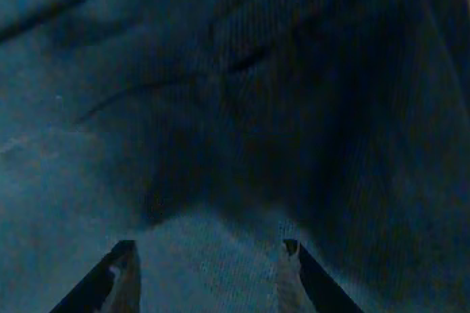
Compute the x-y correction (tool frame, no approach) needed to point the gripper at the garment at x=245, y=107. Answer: Right by 0.9 cm, then up by 2.8 cm
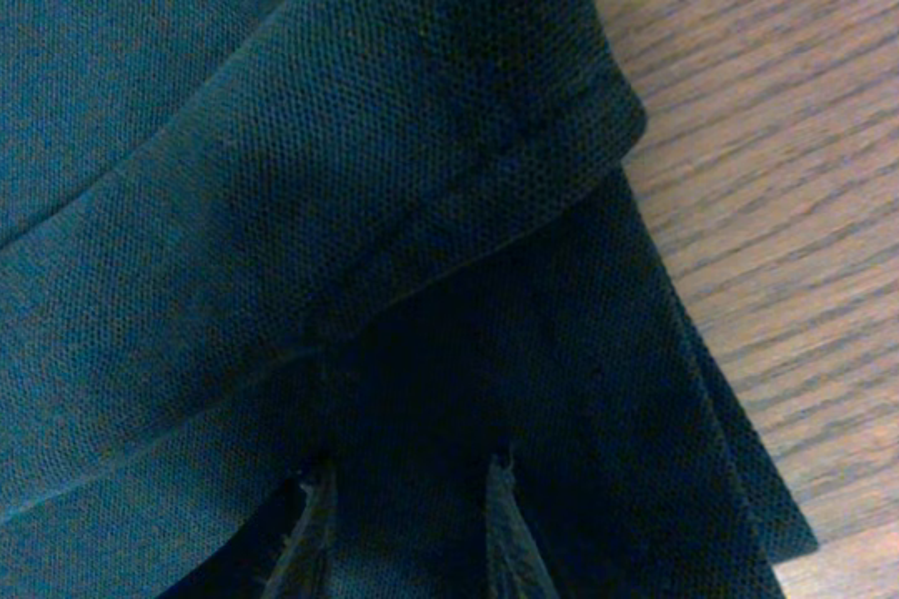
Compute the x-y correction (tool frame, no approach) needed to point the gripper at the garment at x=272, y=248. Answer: Left by 2.4 cm, then up by 4.0 cm
